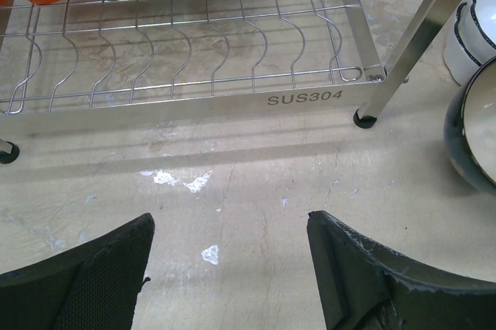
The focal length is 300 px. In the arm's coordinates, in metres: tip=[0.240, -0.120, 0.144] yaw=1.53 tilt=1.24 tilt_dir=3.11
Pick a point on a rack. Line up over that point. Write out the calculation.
Rack: pixel (79, 64)
Where the gripper would land: (244, 252)
Offset right in the image ≈ -0.200 m
Offset up in the image ≈ 0.215 m
Image right, in the arm's axes = (cos(yaw), sin(yaw)) = (cos(1.53), sin(1.53)) = (0.041, 0.999)
Image up, in the arm's axes = (-sin(yaw), cos(yaw)) = (-0.999, 0.041)
Move = offset right × image right + offset up × image up = -0.200 × (0.041, 0.999) + 0.215 × (-0.999, 0.041) = (-0.223, -0.191) m
Goal = tip + move = (0.240, -0.120) + (-0.223, -0.191) = (0.017, -0.311) m
Distance to move = √((-0.223)² + (-0.191)²) = 0.294 m
Already lined up (within 0.02 m)? 0.294 ≥ 0.02, so no
